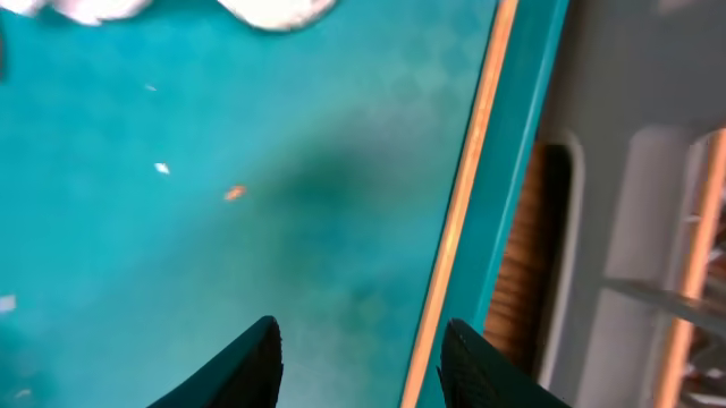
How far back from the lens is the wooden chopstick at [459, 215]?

0.163m

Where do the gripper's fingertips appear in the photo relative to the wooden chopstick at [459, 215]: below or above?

below

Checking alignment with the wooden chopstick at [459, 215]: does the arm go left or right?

right

